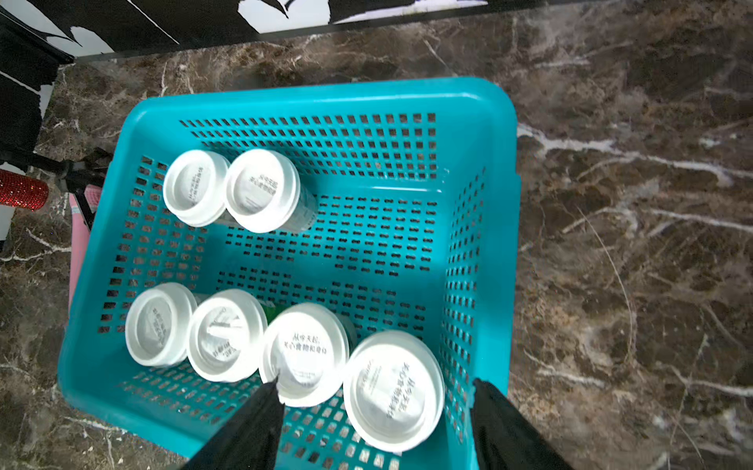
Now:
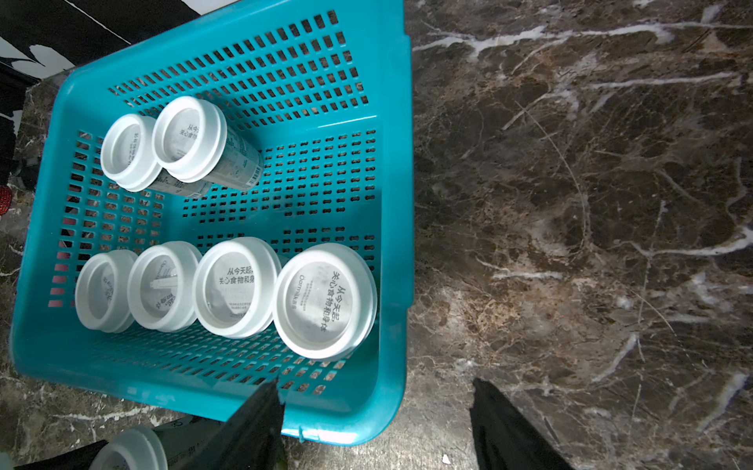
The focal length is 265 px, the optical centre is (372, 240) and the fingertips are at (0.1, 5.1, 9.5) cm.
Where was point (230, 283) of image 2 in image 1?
[295, 349]
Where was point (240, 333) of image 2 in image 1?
[303, 403]
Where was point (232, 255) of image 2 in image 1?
[302, 324]
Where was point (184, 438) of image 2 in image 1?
out of view
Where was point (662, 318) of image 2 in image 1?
[693, 444]
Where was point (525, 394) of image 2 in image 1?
out of view
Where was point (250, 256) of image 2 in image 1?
[321, 329]
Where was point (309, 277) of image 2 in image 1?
[378, 362]
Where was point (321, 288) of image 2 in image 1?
[390, 376]
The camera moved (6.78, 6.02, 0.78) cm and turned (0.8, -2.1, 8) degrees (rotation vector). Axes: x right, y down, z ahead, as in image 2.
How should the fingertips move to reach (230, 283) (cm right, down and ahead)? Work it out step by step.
In image 1: (295, 349)
Lens distortion: small
With the camera's turn undone = (295, 349) rotated by (-0.8, 2.1, -8) degrees = (321, 361)
Parallax in x = 321 − 230 = 91 px
Pixels from centre = 321 − 372 = -51 px
Depth = (focal length × move right − pixels from centre × move ahead) ÷ parallax = (265 × 6.78 − (-51) × 0.78) ÷ 91 = (1796.7 − (-39.78)) ÷ 91 = 1836.48 ÷ 91 = 20.2 cm
Right of the camera ≈ -10.9 cm
Down from the camera ≈ 3.0 cm
From the fingertips = (right, down, depth) − fingertips = (-10.9, 3.0, 20.2) − (0.1, 5.1, 9.5) = (-11.0, -2.1, 10.7) cm
Is that point where the fingertips would close? no
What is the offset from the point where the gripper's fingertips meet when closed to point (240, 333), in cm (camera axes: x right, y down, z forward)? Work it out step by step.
In image 1: (303, 403)
Lens distortion: small
With the camera's turn undone = (303, 403) rotated by (-0.8, 2.1, -8) degrees = (336, 414)
Parallax in x = 336 − 240 = 96 px
Pixels from centre = 336 − 372 = -36 px
Depth = (focal length × move right − pixels from centre × move ahead) ÷ parallax = (265 × 6.78 − (-36) × 0.78) ÷ 96 = (1796.7 − (-28.08)) ÷ 96 = 1824.78 ÷ 96 = 19.0 cm
Right of the camera ≈ -9.5 cm
Down from the camera ≈ 6.2 cm
From the fingertips = (right, down, depth) − fingertips = (-9.5, 6.2, 19.0) − (0.1, 5.1, 9.5) = (-9.6, 1.1, 9.5) cm
Is that point where the fingertips would close? no
